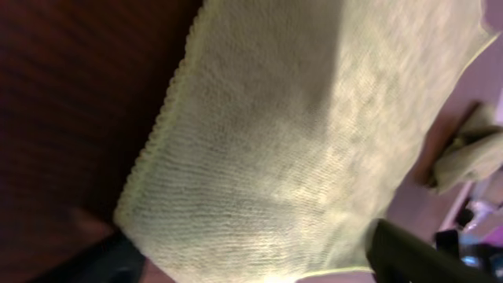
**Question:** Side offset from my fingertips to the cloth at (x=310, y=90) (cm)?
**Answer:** The TCP must translate sideways to align with the cloth at (x=310, y=90), by 2.9 cm to the right.

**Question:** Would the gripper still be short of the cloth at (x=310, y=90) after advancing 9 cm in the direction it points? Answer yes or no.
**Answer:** no

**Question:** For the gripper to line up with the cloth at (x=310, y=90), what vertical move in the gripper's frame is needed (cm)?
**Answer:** In the wrist camera image, the vertical offset of the cloth at (x=310, y=90) from the gripper's pointing line is 4.0 cm up.

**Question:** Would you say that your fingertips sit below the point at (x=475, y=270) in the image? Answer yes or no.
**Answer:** No.

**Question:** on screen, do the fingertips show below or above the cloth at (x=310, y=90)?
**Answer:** In the photo, the fingertips are below the cloth at (x=310, y=90).

